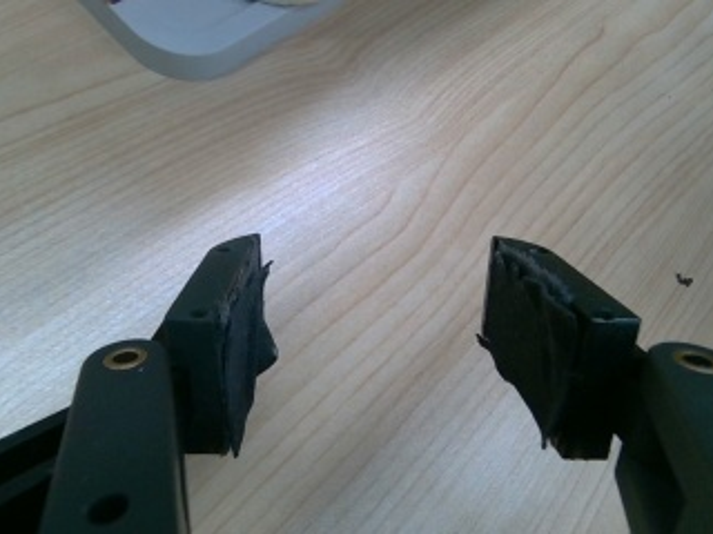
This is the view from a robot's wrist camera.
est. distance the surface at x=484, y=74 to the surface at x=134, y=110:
14cm
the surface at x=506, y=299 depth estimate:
10cm
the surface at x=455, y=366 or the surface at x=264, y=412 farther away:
The surface at x=455, y=366
